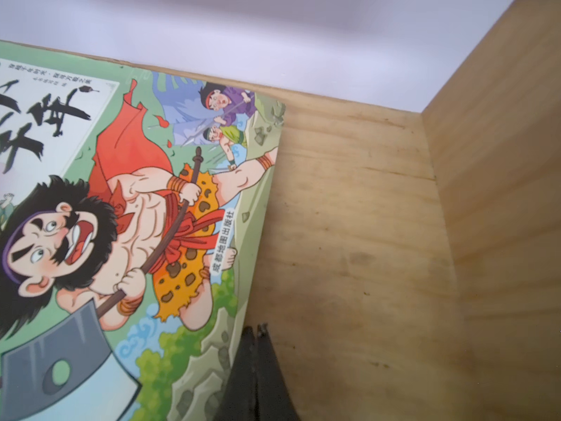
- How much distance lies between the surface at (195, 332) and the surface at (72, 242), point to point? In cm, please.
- 6.2 centimetres.
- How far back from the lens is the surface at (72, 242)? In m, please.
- 0.088 metres.
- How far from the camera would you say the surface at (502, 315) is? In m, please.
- 0.102 metres.
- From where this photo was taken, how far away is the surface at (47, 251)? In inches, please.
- 3.3 inches.
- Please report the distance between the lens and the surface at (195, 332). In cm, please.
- 8.5 centimetres.
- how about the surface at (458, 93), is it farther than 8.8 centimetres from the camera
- Yes.
